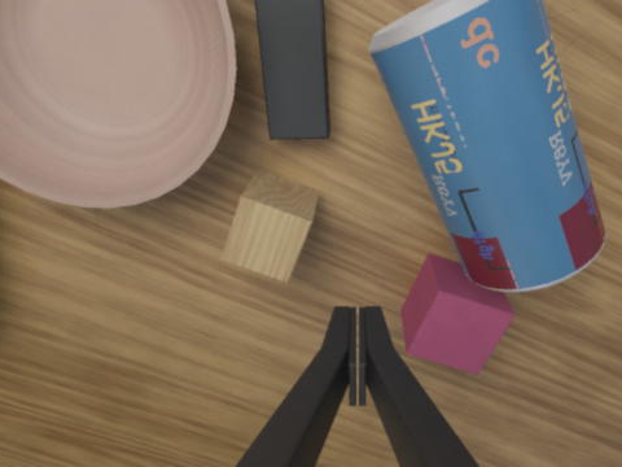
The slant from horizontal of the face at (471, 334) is 0 degrees.
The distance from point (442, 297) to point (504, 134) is 3.6 inches.
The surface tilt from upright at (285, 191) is 0 degrees.
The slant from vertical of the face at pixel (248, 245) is 90 degrees.
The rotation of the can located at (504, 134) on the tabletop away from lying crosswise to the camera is 62 degrees.
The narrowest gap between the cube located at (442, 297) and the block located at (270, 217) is 2.8 inches.
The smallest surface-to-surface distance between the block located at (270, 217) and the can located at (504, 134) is 2.1 inches.
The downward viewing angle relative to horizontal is 64 degrees.
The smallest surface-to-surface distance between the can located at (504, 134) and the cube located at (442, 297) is 0.4 inches.
